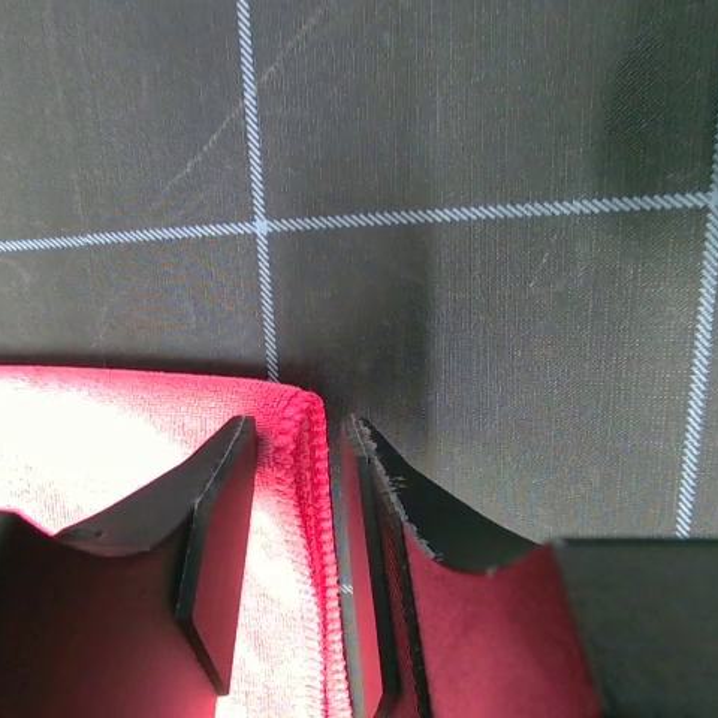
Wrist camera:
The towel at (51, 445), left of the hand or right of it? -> Left
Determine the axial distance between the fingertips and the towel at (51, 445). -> Approximately 12 millimeters
